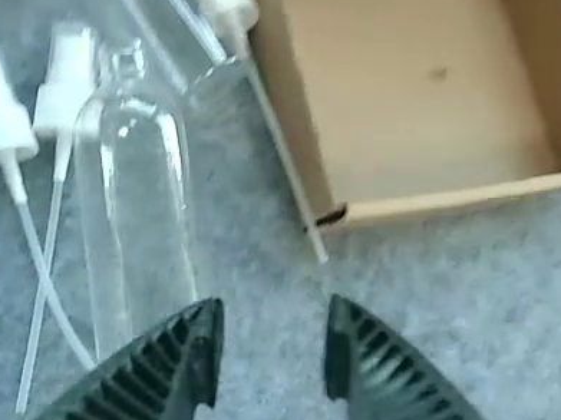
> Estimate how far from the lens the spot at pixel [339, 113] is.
I'd estimate 290 mm.
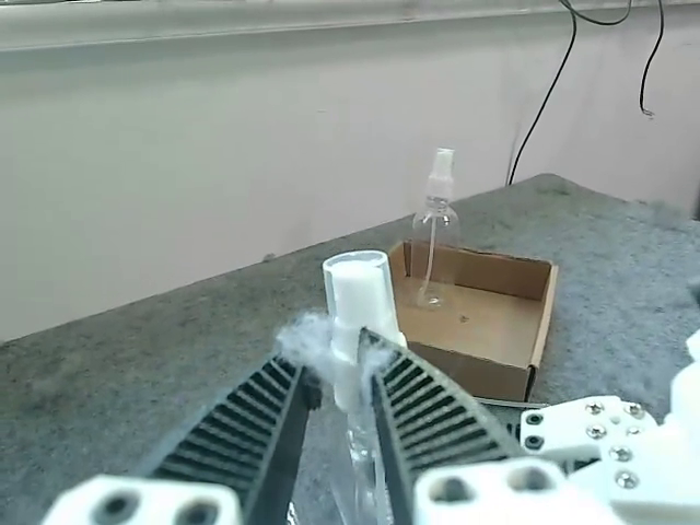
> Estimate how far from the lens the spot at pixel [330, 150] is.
I'd estimate 564 mm.
